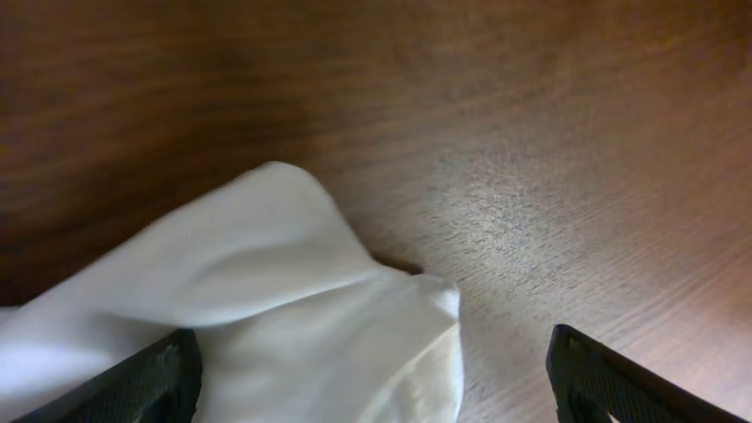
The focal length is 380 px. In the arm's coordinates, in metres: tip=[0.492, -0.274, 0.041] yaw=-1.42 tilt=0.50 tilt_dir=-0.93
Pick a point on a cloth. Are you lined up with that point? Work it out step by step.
Cloth: pixel (327, 330)
Where the gripper would land: (330, 293)
Gap right in the image ≈ -0.002 m
Gap up in the image ≈ -0.012 m
Image right, in the arm's axes = (cos(yaw), sin(yaw)) = (cos(-1.42), sin(-1.42)) = (0.150, -0.989)
Image up, in the arm's axes = (-sin(yaw), cos(yaw)) = (0.989, 0.150)
Move = gap right * image right + gap up * image up = -0.002 * (0.150, -0.989) + (-0.012) * (0.989, 0.150) = (-0.012, 0.000) m
Target = tip + move = (0.492, -0.274) + (-0.012, 0.000) = (0.480, -0.274) m
Distance to move = sqrt((-0.012)^2 + 0.000^2) = 0.012 m
Lined up (within 0.02 m)? 0.012 < 0.02, so yes
